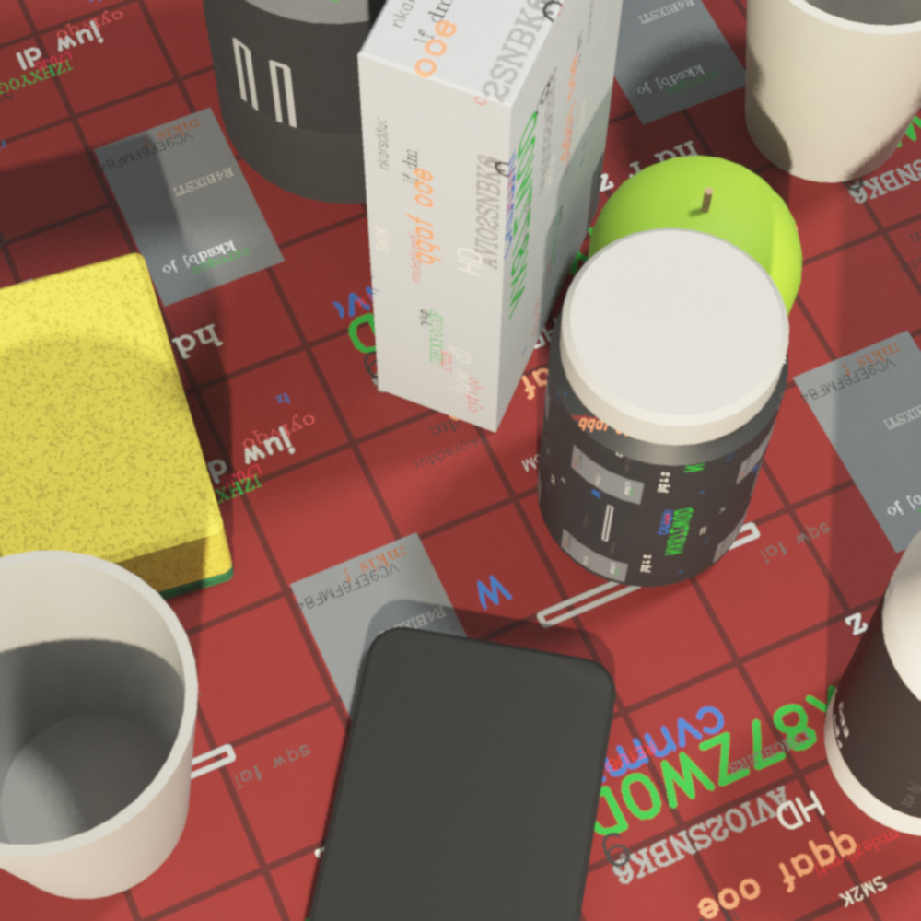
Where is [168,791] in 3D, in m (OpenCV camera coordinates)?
(-0.073, 0.083, 0.519)

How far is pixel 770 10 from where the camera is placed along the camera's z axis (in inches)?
24.46

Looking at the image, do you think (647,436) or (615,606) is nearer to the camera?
(647,436)

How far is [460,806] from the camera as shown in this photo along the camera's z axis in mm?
590

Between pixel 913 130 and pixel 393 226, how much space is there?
223mm

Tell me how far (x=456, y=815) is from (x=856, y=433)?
177mm

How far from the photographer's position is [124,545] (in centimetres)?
59.1

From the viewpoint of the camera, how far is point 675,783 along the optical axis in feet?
1.973

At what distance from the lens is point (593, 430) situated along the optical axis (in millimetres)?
549

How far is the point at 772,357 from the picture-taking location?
1.764 ft

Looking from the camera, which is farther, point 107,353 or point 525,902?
point 107,353

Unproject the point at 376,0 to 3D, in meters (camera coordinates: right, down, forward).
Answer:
(-0.024, -0.131, 0.595)

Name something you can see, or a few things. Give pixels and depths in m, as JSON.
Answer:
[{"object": "cup", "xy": [90, 724], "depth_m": 0.604}, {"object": "jar", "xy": [659, 404], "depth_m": 0.531}]

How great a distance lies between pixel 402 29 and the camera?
1.652ft

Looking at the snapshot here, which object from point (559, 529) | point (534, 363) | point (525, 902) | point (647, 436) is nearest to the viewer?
point (647, 436)

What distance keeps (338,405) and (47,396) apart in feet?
0.306

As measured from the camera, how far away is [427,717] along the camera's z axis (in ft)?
1.972

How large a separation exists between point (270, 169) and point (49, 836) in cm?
22.9
